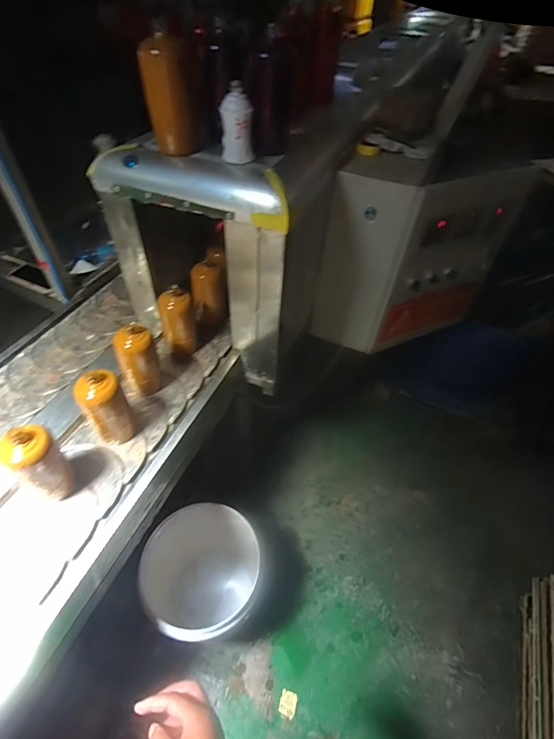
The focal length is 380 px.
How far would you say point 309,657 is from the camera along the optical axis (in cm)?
111.0

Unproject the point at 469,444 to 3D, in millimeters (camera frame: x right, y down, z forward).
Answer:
(736, 288, 1452)

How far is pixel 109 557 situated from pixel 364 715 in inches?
33.95

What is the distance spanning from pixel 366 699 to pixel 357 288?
111.7 cm

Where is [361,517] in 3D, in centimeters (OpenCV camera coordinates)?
(32.0, 56.1, 144.0)

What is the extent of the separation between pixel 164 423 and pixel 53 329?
17.35 inches

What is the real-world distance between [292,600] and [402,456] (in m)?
0.672

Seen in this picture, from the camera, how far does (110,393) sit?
0.709 metres

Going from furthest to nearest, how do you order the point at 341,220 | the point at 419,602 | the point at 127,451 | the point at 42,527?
the point at 419,602 → the point at 341,220 → the point at 127,451 → the point at 42,527

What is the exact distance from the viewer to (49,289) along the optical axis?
1111 mm

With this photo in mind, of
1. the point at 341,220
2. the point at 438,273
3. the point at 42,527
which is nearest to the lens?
the point at 42,527

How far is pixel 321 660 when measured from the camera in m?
1.104

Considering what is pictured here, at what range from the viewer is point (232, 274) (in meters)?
0.810

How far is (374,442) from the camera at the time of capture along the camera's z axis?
61.73 inches

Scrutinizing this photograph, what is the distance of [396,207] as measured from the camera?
2.756ft

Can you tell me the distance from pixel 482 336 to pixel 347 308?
2.350ft

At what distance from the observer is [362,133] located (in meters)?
0.924

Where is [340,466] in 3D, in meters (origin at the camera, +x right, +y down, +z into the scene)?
(0.261, 0.397, 1.556)

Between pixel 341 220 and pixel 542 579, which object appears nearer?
pixel 341 220

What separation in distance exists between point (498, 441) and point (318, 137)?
1.214 metres

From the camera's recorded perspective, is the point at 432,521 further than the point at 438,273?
Yes

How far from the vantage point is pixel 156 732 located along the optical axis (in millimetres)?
411

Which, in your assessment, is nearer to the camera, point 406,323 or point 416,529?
point 406,323
